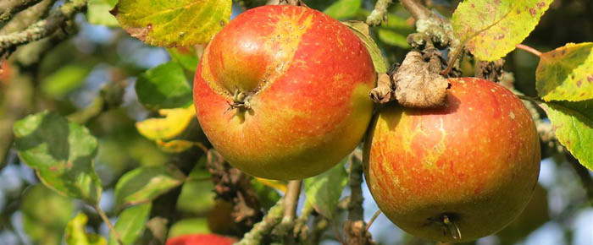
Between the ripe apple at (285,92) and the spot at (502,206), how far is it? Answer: It comes to 10.2cm.
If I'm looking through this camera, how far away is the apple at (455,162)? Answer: Maybe 45.2cm.
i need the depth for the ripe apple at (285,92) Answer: It's roughly 44.5cm from the lens.
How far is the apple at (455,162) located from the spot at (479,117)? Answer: Close to 2.1cm.
